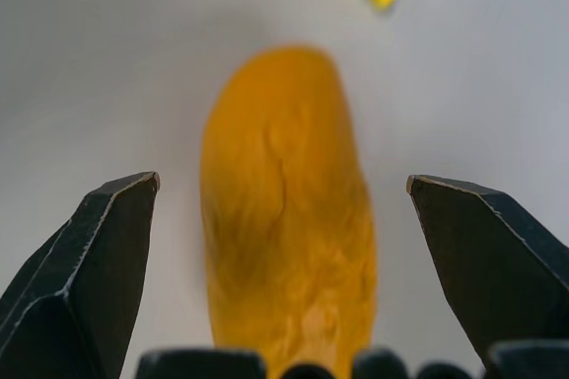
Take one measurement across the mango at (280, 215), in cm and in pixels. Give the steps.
Actual size ≈ 5.0 cm
Edge pixels: (202, 221), (372, 209)
Size in pixels = √((372 − 202)² + (221 − 209)²) = 170 px
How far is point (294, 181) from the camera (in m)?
0.105
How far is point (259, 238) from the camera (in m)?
0.104
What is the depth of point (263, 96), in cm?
11.0
